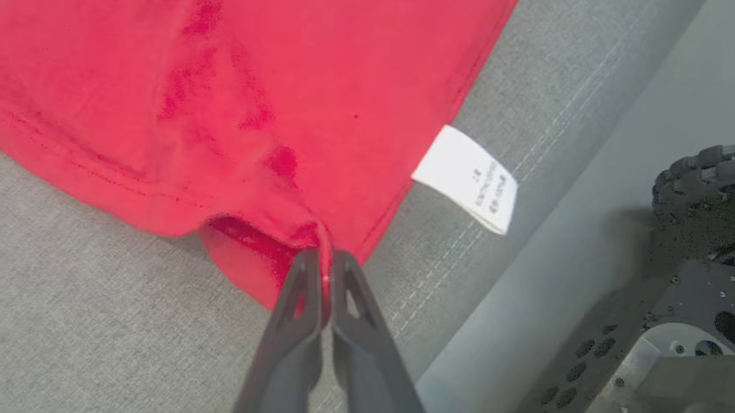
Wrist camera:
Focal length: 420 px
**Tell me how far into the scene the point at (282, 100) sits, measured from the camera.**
18.0 cm.

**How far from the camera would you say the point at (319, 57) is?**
19.1 cm.

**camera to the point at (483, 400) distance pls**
18.7 cm.

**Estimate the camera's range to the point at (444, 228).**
19.5 cm.

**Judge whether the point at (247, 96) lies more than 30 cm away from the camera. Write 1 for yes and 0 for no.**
0

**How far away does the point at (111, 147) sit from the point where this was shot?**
16.9 cm.

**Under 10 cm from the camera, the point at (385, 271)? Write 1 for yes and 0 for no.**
0

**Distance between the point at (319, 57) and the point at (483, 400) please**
16.9 cm.

